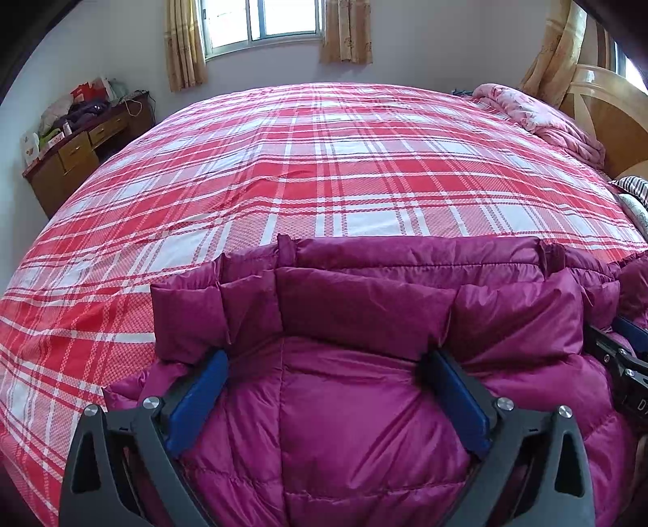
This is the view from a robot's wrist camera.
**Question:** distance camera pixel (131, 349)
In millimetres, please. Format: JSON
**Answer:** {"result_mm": 122}

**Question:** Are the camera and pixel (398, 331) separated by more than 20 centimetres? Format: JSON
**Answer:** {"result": false}

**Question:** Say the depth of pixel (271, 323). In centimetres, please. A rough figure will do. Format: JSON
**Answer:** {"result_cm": 10}

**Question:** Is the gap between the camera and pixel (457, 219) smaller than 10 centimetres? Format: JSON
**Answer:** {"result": false}

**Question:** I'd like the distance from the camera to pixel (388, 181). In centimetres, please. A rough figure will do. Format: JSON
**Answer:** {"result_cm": 24}

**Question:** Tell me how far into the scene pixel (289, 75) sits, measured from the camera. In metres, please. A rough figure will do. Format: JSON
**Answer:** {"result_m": 1.42}

